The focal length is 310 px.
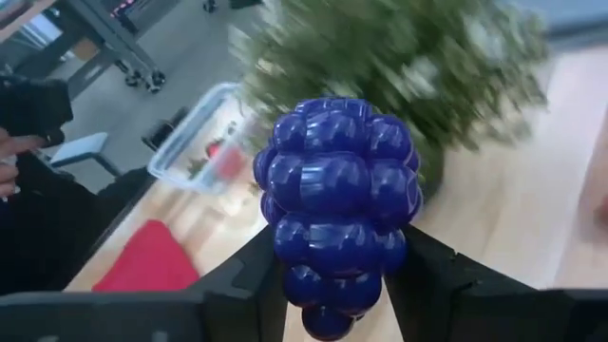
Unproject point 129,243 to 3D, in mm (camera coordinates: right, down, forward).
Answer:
(-234, 93, 411)

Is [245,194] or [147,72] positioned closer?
[245,194]

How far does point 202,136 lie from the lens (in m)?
0.47

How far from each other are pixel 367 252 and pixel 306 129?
0.04 m

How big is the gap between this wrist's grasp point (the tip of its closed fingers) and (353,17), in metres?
0.10

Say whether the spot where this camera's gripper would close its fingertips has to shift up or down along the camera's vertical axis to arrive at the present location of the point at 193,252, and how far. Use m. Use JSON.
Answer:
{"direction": "down", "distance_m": 0.076}

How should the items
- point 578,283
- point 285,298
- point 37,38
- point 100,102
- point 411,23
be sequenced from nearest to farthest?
point 285,298, point 411,23, point 578,283, point 37,38, point 100,102

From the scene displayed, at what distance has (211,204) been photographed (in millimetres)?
406

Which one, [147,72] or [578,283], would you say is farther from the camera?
[147,72]

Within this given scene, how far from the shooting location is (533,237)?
23.4 centimetres

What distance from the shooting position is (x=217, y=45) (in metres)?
2.89

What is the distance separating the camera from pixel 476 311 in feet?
0.17

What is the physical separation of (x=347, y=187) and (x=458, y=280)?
0.03 meters

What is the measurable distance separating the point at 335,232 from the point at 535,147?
0.932ft

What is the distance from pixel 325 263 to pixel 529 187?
259 millimetres

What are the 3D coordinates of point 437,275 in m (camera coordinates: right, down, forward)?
(0.028, 0.021, 0.065)

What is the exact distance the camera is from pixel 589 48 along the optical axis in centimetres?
30.7

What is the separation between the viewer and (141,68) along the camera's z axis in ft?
9.27

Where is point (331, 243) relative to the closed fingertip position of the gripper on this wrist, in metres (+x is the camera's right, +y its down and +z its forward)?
(-0.004, -0.002, -0.035)

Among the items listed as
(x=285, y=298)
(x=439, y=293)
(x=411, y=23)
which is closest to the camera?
(x=439, y=293)

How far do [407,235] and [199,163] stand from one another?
1.260ft

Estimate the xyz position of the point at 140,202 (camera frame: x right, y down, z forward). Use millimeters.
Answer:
(-256, 45, 479)

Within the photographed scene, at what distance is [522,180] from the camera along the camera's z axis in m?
0.26

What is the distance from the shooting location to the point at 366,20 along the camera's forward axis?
0.471 ft

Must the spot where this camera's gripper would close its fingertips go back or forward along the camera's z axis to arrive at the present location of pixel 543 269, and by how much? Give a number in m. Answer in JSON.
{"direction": "forward", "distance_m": 0.110}

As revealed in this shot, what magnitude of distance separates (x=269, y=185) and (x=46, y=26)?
3.42m

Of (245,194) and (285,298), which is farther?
(245,194)
